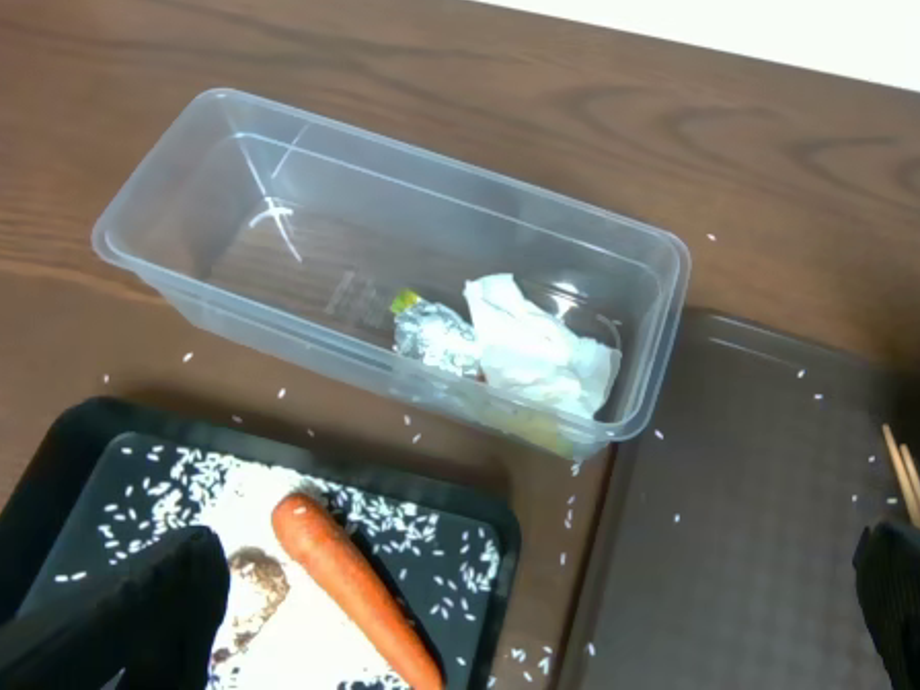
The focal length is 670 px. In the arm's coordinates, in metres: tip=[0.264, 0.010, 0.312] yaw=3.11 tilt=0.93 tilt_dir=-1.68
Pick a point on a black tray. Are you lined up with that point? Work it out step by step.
Black tray: pixel (40, 545)
Going straight down, the gripper lands at: (478, 634)
Gap right in the picture ≈ -0.247 m
Gap up in the picture ≈ 0.039 m
Picture right, in the arm's axes = (cos(yaw), sin(yaw)) = (cos(3.11), sin(3.11)) = (-1.000, 0.032)
Picture up, in the arm's axes = (-sin(yaw), cos(yaw)) = (-0.032, -1.000)
Move = gap right * picture right + gap up * picture up = -0.247 * (-1.000, 0.032) + 0.039 * (-0.032, -1.000) = (0.246, -0.047) m
Target = tip + move = (0.264, 0.010) + (0.246, -0.047) = (0.510, -0.037) m
Length of the move = sqrt(0.246^2 + (-0.047)^2) = 0.250 m
Lined up (within 0.02 m)? 0.250 >= 0.02, so no
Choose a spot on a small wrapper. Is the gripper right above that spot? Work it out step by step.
Small wrapper: pixel (432, 331)
Going straight down, the gripper lands at: (478, 634)
Gap right in the picture ≈ -0.041 m
Gap up in the picture ≈ 0.176 m
Picture right, in the arm's axes = (cos(yaw), sin(yaw)) = (cos(3.11), sin(3.11)) = (-1.000, 0.032)
Picture up, in the arm's axes = (-sin(yaw), cos(yaw)) = (-0.032, -1.000)
Move = gap right * picture right + gap up * picture up = -0.041 * (-1.000, 0.032) + 0.176 * (-0.032, -1.000) = (0.035, -0.177) m
Target = tip + move = (0.264, 0.010) + (0.035, -0.177) = (0.299, -0.167) m
Length of the move = sqrt(0.035^2 + (-0.177)^2) = 0.180 m
Lined up (within 0.02 m)? 0.180 >= 0.02, so no
